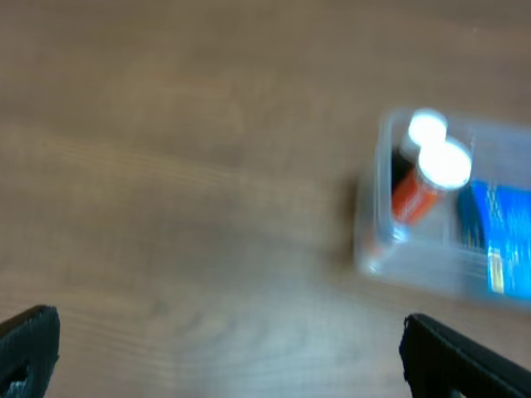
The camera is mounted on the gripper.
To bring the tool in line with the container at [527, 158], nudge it right.
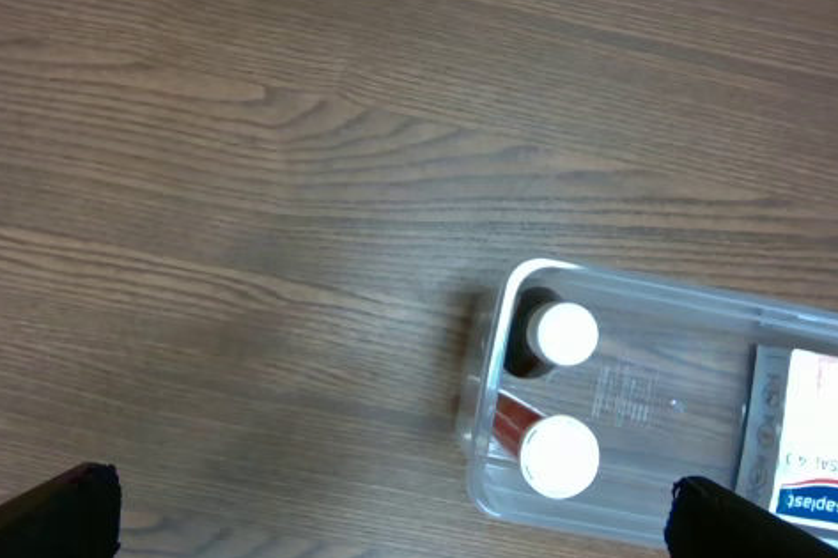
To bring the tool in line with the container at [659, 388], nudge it right.
